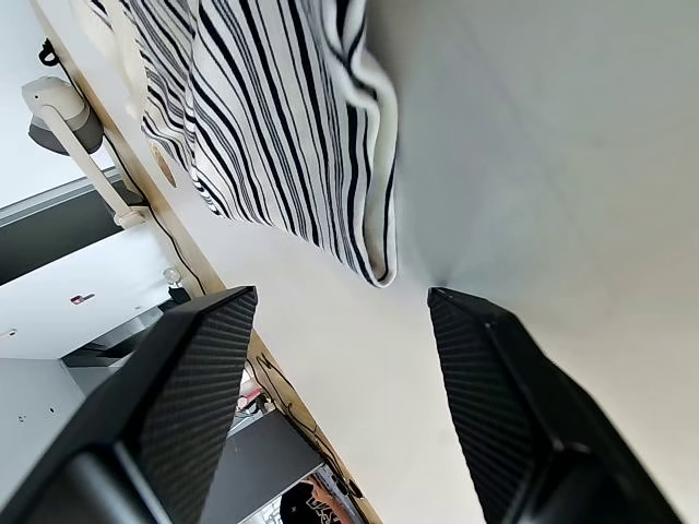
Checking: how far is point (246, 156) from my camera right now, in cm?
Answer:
13.4 centimeters
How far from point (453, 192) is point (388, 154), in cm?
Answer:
1.9 centimeters
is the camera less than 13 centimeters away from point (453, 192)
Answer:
yes
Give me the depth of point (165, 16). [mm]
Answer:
125 millimeters
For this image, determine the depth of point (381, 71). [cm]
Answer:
7.0 centimeters
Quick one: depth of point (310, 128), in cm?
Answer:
9.5 centimeters
